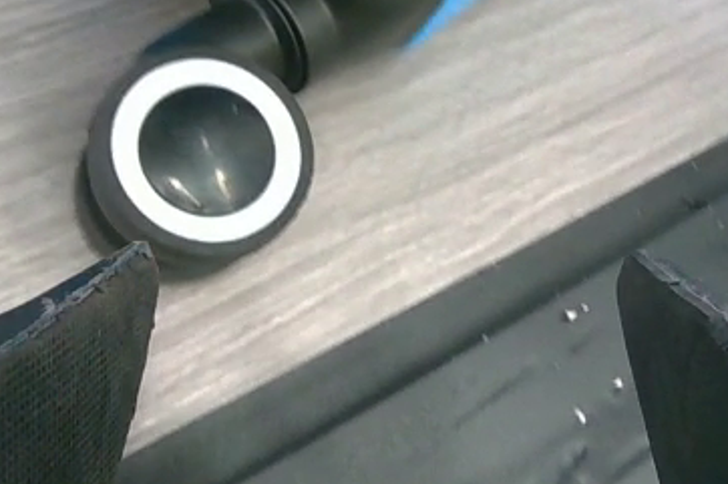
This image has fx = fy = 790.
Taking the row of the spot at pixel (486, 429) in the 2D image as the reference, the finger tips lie above it.
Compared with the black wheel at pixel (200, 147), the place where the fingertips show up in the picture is lower.
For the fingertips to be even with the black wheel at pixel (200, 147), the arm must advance 4.6 centimeters.
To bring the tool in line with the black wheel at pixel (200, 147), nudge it left.
